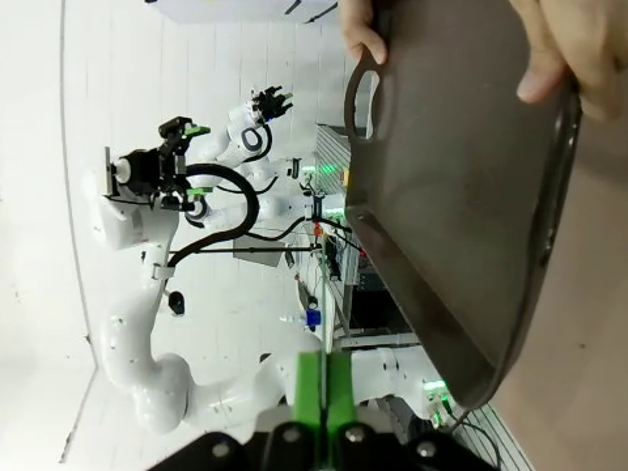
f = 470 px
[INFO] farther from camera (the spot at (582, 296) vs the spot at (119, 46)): the spot at (119, 46)
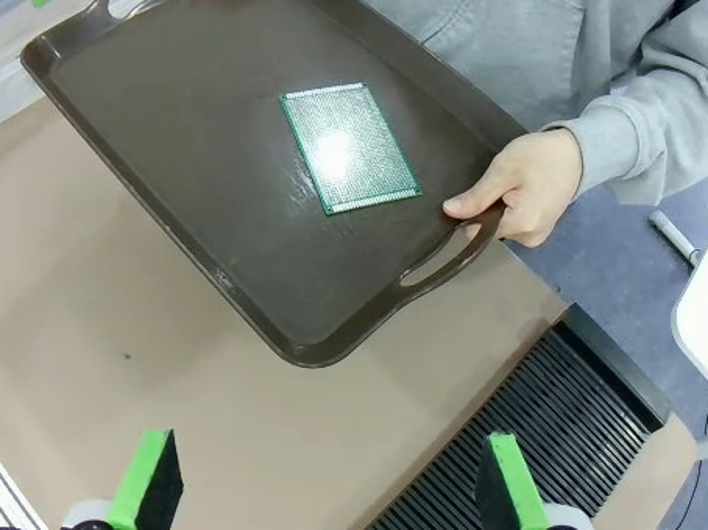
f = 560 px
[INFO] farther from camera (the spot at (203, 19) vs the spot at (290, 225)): the spot at (203, 19)
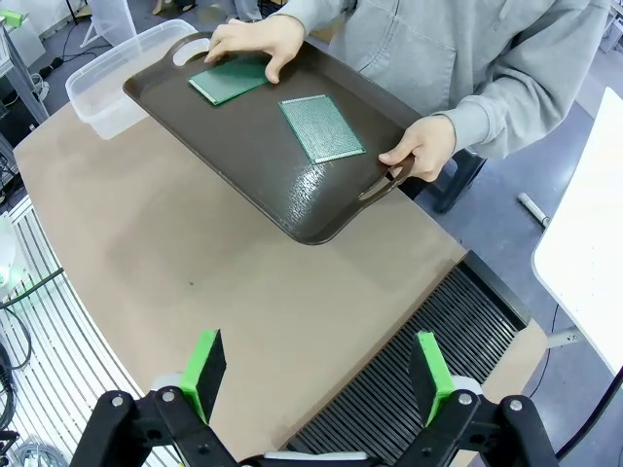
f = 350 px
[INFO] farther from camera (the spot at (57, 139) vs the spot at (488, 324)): the spot at (57, 139)
